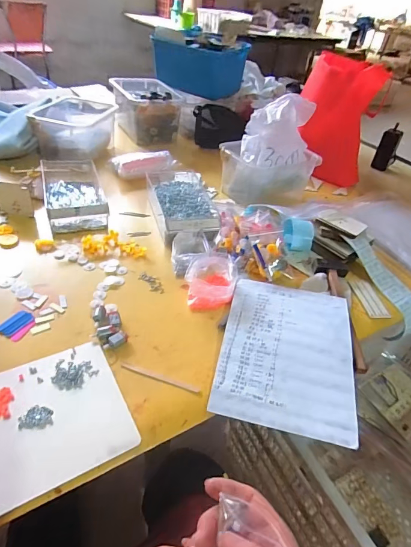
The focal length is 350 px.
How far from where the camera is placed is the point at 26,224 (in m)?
0.759

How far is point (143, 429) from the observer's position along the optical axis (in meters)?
0.457

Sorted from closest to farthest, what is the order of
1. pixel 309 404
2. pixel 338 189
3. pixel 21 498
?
pixel 21 498 < pixel 309 404 < pixel 338 189

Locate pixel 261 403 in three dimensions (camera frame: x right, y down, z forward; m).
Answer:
(0.079, 0.183, 0.500)

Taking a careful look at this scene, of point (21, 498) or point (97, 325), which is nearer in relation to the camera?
point (21, 498)

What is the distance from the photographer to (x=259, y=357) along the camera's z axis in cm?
55.2

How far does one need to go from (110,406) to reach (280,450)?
1.064ft

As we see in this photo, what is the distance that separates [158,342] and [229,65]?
3.571ft

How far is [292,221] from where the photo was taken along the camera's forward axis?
77.0 centimetres

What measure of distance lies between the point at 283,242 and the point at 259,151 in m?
0.265

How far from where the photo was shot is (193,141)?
1.283 m

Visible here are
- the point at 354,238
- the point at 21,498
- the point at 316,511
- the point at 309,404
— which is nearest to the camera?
the point at 21,498

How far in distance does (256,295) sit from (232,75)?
3.173 feet

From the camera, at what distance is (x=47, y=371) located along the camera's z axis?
0.497m

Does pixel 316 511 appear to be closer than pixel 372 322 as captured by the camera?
Yes

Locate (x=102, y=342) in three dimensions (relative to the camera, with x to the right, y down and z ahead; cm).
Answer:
(-16.0, 10.7, 55.0)

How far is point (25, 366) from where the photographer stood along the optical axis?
19.61 inches

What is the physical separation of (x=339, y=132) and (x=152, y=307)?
85.9cm

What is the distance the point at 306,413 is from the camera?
496 mm

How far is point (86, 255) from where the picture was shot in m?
0.718

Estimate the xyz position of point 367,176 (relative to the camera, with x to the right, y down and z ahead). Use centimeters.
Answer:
(61.6, -37.2, 135.0)

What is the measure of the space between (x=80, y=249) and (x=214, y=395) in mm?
412

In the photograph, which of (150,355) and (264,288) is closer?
(150,355)
